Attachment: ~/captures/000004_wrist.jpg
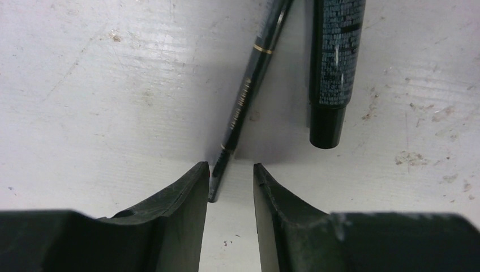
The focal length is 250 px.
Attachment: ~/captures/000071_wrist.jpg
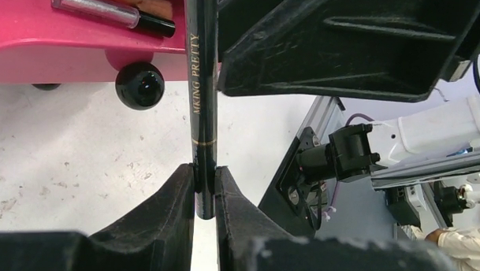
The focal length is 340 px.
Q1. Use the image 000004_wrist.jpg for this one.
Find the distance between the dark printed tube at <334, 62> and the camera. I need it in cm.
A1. Around 10 centimeters

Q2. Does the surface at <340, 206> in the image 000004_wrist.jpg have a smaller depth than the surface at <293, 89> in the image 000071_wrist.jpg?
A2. Nope

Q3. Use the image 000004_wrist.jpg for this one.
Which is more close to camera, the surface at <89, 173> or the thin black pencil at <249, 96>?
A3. The thin black pencil at <249, 96>

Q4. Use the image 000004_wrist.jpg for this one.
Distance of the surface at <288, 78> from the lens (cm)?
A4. Around 12 centimeters

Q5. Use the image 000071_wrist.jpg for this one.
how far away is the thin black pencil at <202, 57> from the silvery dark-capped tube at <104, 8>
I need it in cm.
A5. Around 15 centimeters

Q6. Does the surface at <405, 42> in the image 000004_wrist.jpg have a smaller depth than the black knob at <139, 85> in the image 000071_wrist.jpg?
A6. Yep

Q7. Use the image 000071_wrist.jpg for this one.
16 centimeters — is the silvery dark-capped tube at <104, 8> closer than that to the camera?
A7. Nope

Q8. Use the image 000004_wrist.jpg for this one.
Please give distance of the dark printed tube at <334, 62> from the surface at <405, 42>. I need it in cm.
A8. Around 4 centimeters

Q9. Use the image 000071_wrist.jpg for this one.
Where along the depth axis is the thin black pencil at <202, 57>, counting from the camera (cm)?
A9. Around 11 centimeters

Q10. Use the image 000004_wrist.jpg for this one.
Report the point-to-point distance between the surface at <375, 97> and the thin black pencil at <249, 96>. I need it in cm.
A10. Around 6 centimeters

